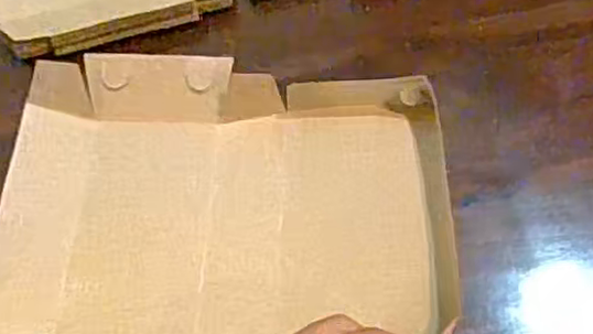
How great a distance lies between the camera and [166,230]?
1.720ft

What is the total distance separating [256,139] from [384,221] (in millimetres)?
117

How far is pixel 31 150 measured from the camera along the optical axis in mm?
543

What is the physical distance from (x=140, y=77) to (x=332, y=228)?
182 mm

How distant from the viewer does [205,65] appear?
0.55m

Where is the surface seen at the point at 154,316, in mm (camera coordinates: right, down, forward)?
(-92, 99, 492)

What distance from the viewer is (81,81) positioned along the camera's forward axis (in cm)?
55.5

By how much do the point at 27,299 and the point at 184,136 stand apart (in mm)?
153

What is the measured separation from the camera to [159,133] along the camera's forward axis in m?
0.56

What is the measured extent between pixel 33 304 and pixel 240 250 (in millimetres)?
135

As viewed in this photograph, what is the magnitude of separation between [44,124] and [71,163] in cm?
3.6

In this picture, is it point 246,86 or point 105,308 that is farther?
point 246,86

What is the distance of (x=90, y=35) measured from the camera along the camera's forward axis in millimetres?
576

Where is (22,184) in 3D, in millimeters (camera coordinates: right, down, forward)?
(-187, 13, 531)

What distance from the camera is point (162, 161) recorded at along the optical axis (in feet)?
1.80

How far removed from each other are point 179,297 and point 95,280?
5.7cm

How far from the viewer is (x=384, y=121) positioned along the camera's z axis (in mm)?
523

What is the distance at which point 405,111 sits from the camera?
519 millimetres

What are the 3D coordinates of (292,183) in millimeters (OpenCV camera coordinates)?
(-2, 12, 528)

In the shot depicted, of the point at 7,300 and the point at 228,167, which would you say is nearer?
the point at 7,300

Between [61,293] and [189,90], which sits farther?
[189,90]
